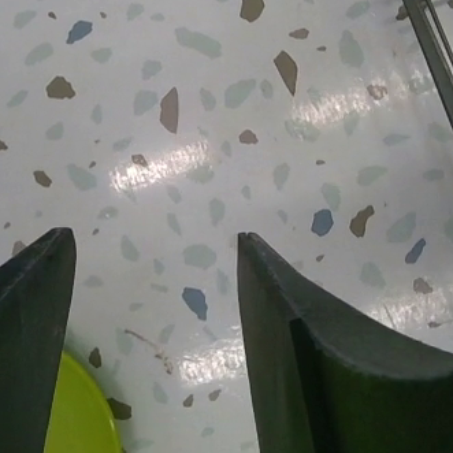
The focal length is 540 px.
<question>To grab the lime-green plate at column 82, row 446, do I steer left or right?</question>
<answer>Left</answer>
